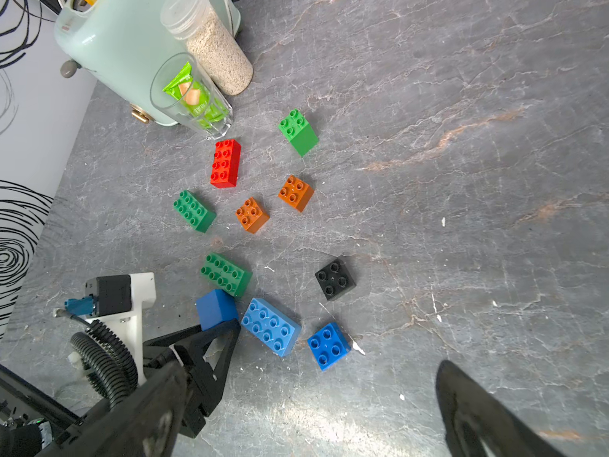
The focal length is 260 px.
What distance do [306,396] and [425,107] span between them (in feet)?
1.095

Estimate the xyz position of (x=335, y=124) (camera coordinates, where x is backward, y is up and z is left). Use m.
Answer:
(-0.340, 0.130, -0.042)

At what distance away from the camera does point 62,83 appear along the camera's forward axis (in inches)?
24.25

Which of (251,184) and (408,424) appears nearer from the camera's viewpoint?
(408,424)

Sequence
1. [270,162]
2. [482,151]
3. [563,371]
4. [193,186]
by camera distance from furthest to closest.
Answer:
[193,186]
[270,162]
[482,151]
[563,371]

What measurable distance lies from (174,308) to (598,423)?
0.449 metres

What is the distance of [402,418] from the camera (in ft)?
0.775

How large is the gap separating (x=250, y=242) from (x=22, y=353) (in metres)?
0.507

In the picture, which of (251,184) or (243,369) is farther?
(251,184)

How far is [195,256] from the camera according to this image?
379 millimetres

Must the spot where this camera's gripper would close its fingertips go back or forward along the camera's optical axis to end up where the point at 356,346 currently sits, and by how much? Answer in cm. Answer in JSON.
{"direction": "forward", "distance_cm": 17.1}

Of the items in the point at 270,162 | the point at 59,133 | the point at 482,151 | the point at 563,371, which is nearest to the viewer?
the point at 563,371

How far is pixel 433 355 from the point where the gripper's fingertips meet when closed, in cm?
19.6

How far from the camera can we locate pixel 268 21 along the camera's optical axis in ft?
1.451

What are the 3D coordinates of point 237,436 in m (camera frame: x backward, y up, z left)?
(-0.292, -0.220, 0.076)

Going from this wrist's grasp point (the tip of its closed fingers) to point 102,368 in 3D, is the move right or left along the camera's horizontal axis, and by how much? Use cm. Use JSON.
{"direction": "left", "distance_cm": 15.2}

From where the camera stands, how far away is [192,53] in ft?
1.183

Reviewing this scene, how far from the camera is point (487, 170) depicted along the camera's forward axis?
0.843 feet

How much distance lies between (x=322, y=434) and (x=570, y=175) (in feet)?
1.091

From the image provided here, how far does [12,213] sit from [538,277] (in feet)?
2.958

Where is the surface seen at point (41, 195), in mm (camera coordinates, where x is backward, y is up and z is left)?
(-595, 70, 597)

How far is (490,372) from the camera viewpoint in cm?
21.9

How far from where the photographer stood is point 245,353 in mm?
313

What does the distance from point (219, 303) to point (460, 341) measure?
0.846ft

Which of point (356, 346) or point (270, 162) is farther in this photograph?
point (270, 162)

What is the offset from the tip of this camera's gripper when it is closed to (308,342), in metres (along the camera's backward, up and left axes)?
(-0.173, -0.061, -0.001)

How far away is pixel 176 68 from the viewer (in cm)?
37.2
